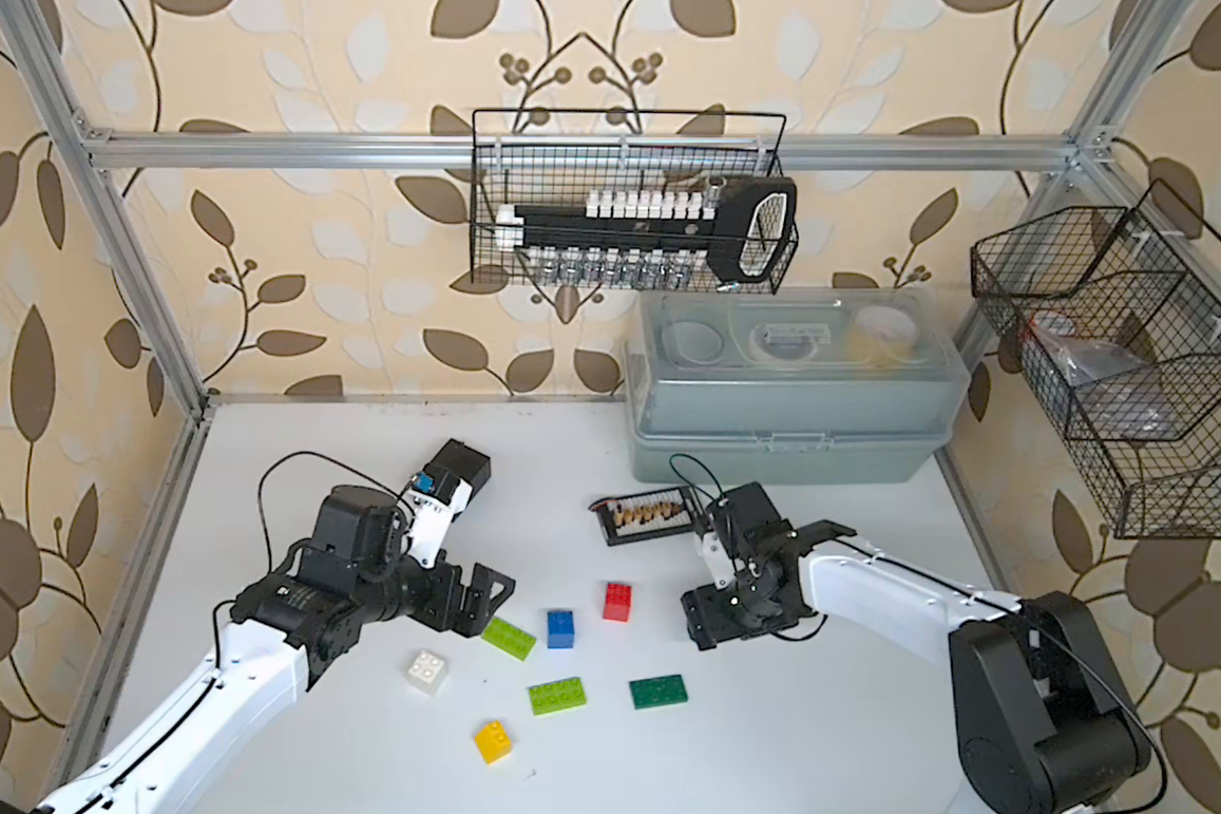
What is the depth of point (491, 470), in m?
1.126
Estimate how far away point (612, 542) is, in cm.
105.4
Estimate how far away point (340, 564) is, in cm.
62.3
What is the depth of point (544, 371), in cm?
122.8
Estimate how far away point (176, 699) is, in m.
0.504
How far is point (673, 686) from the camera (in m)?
0.923
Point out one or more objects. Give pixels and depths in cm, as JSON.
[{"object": "yellow lego brick", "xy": [492, 736], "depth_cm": 86.8}, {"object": "white lego brick", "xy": [426, 671], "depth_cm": 90.4}, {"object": "lime lego brick", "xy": [556, 696], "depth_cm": 91.6}, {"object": "grey plastic toolbox", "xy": [723, 384], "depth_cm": 96.0}]
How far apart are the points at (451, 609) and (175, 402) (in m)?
0.755
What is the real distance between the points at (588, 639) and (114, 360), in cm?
73.7
